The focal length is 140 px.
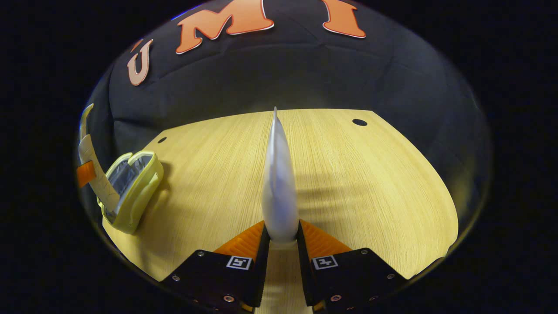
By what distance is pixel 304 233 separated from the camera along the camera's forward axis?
0.107 metres

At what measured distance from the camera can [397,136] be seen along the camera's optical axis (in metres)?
0.322

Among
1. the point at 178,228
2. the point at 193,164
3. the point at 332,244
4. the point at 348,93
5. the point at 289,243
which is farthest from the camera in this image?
the point at 348,93

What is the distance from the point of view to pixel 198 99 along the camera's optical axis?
0.439 m

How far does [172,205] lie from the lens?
0.213 metres

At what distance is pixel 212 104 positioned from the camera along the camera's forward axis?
468 millimetres

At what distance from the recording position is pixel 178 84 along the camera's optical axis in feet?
1.178

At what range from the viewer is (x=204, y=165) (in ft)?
0.985

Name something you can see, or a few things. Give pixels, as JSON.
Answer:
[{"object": "soft tube", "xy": [278, 183]}]

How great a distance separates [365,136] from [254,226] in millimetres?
372

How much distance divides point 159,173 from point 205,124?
31.9 cm

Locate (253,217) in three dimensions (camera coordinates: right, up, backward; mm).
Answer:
(-39, -98, -193)

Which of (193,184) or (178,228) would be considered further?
(193,184)

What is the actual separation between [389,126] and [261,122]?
45.7cm

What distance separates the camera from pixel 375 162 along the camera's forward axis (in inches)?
10.09

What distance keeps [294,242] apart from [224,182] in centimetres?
18.9

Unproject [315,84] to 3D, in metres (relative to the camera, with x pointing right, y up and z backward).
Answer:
(0.129, 0.303, -0.410)

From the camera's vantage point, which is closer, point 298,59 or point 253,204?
point 253,204
